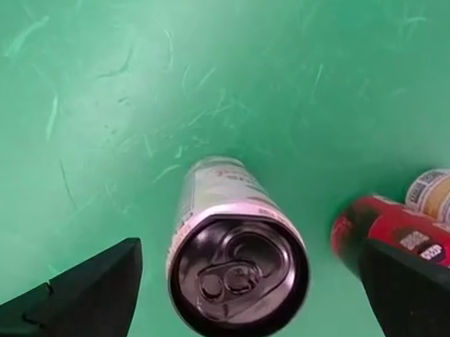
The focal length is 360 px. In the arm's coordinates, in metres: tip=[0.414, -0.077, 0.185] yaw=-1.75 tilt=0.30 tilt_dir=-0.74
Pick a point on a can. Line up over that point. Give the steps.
Can: at (238, 272)
Where the gripper would land: (232, 233)
Error right in the picture ~ 0.003 m
Error up in the picture ~ -0.016 m
Picture right, in the arm's axes = (cos(yaw), sin(yaw)) = (cos(-1.75), sin(-1.75)) = (-0.178, -0.984)
Picture up, in the arm's axes = (-sin(yaw), cos(yaw)) = (0.984, -0.178)
Move = error right * picture right + error up * picture up = 0.003 * (-0.178, -0.984) + (-0.016) * (0.984, -0.178) = (-0.016, 0.000) m
New position = tip + move = (0.414, -0.077) + (-0.016, 0.000) = (0.398, -0.077) m
Length of the move = sqrt((-0.016)**2 + 0.000**2) = 0.016 m
Lined up to begin with (within 0.02 m)? 0.016 < 0.02, so yes
